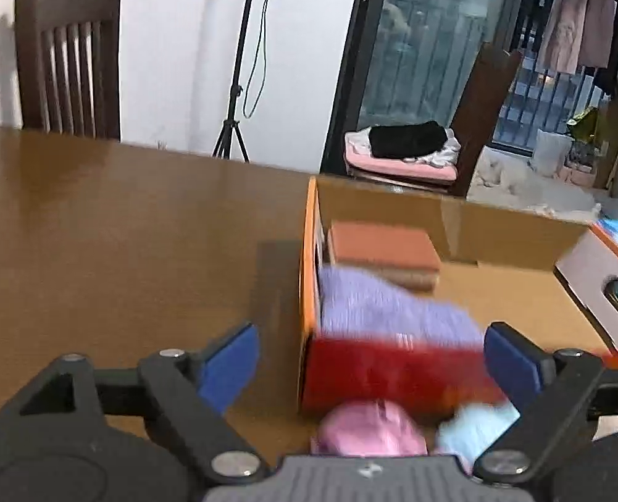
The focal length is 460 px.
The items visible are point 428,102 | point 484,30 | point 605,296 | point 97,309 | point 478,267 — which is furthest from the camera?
point 428,102

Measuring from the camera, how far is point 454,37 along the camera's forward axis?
5.946ft

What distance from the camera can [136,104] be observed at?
51.46 inches

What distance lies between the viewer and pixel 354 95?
187.2 centimetres

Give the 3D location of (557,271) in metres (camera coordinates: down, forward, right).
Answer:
(0.028, 0.487, 0.289)

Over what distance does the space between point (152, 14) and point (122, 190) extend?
0.986 metres

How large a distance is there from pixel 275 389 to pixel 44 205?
338 millimetres

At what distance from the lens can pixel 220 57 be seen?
175.7 cm

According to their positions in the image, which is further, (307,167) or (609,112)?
(609,112)

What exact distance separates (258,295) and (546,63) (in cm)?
315.3

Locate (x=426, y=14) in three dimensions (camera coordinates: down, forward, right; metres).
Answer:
(-1.023, 1.765, 0.486)

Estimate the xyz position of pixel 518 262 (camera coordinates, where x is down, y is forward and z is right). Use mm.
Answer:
(15, 482, 234)

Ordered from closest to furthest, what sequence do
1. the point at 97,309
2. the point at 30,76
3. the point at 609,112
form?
the point at 97,309
the point at 30,76
the point at 609,112

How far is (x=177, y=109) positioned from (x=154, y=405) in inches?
69.11

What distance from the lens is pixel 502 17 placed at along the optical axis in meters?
1.651

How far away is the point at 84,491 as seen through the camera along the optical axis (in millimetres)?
54

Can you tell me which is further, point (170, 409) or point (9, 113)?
point (9, 113)

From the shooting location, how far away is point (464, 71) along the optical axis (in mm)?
1896

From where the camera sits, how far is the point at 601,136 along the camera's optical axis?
3178 millimetres

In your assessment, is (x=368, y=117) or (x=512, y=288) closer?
(x=512, y=288)

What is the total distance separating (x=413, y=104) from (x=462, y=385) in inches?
75.79

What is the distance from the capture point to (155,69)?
1.381 m

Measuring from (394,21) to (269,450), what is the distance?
1915 mm
